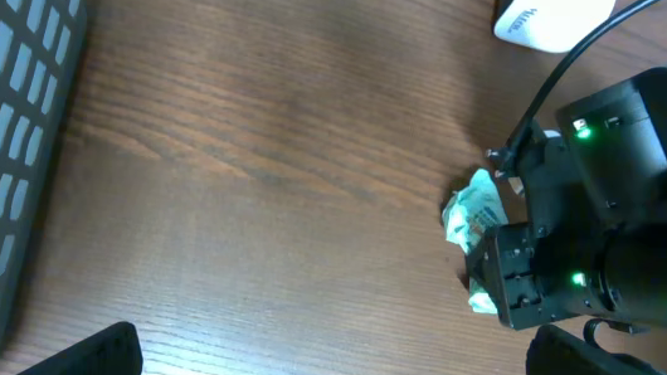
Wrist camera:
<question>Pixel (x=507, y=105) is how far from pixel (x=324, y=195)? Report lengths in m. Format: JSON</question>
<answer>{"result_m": 0.205}</answer>
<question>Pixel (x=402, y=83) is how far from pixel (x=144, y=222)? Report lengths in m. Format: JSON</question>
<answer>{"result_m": 0.256}</answer>
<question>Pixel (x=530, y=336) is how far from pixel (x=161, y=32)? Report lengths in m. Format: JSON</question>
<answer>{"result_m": 0.425}</answer>
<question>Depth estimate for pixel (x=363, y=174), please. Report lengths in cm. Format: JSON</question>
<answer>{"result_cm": 36.4}</answer>
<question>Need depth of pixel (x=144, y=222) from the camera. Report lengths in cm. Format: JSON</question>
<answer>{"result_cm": 32.5}</answer>
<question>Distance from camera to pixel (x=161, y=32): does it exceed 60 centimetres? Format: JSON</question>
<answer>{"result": false}</answer>
